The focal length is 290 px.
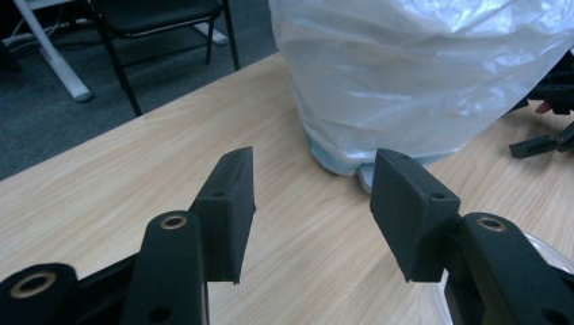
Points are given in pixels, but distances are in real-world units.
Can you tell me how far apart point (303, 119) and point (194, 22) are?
0.864 metres

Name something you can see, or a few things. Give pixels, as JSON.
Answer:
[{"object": "clear plastic bag", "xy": [418, 75]}]

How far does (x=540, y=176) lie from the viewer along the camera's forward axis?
35.9 centimetres

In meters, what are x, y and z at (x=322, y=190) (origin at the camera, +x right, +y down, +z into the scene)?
(0.040, 0.030, 0.328)

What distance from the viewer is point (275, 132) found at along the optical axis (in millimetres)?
382

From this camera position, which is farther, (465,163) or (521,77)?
(465,163)

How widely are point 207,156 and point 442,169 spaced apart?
0.285m

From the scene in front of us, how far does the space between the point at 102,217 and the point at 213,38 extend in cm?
153.6

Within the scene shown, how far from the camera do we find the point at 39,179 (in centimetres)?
31.7

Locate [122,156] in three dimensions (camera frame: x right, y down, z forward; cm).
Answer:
(-19.3, -0.8, 34.4)

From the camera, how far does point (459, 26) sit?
16.3cm

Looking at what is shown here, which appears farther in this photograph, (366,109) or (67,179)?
(67,179)

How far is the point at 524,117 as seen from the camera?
43.0 cm

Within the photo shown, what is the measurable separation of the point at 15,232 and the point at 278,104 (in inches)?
12.57

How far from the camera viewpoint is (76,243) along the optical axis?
27.5 centimetres

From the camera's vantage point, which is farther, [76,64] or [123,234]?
[76,64]

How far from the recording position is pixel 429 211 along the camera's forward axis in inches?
2.95

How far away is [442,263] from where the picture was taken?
0.259 ft
